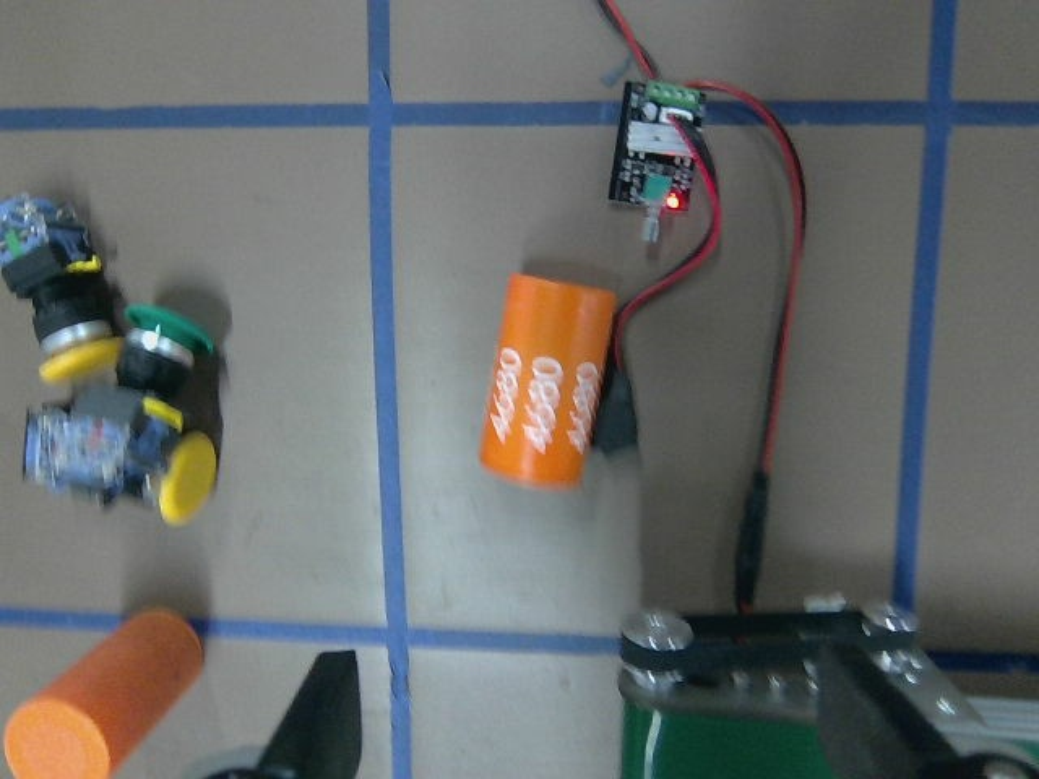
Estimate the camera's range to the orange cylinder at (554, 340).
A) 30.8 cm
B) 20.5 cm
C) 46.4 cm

A)

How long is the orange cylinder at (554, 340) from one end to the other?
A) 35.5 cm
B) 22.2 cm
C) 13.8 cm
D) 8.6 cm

D)

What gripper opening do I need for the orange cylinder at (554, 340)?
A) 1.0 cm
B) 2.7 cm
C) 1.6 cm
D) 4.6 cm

D)

